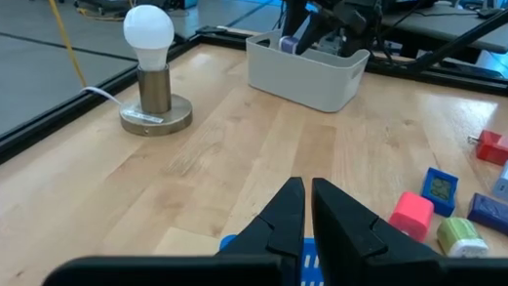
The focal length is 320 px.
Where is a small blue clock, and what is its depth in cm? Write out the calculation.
Location: (441, 182)
Endpoints: (423, 187), (453, 197)
Size in pixels = sqrt((453 - 423)^2 + (197 - 187)^2) = 32 px
Actual size ≈ 3.4 cm
Distance = focal length * actual size / size in pixels = 320 * 3.4 / 32 = 34.0 cm
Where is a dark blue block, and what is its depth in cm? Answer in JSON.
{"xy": [490, 213], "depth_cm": 33.1}
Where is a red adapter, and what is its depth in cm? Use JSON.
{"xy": [499, 148], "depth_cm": 44.1}
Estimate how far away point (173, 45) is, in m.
0.687
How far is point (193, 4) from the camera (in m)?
4.906
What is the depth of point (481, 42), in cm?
79.6
